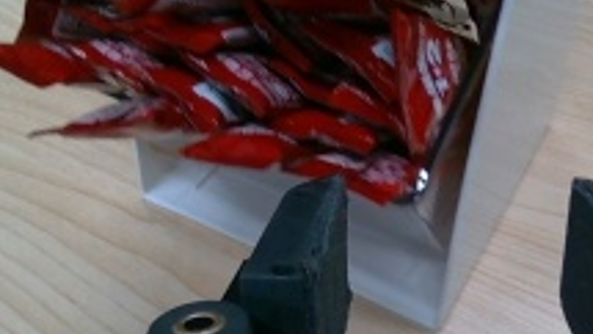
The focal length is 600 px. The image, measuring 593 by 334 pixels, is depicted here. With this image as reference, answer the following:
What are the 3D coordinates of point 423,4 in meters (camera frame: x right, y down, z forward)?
(0.030, -0.038, 0.140)

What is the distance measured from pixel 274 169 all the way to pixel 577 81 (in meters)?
0.215

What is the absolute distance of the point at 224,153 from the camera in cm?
13.9

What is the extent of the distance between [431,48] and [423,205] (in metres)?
0.040

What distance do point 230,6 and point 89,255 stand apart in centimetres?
13.2

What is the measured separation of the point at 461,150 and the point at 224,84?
0.071 m

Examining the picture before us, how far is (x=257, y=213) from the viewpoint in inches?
9.81

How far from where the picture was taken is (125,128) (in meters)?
0.147

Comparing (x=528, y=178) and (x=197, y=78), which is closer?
(x=197, y=78)

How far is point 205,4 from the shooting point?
15.3 centimetres

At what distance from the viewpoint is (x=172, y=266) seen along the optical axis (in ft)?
0.782

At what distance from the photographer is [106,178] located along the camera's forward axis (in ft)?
0.914

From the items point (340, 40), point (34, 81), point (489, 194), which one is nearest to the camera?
point (340, 40)

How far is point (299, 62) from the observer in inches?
5.90

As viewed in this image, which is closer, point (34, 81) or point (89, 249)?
point (34, 81)

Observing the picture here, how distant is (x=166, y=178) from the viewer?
0.886 feet

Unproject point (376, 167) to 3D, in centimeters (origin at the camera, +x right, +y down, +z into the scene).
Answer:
(1.9, 0.0, 14.2)

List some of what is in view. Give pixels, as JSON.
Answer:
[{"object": "white dispenser box", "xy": [514, 84]}]
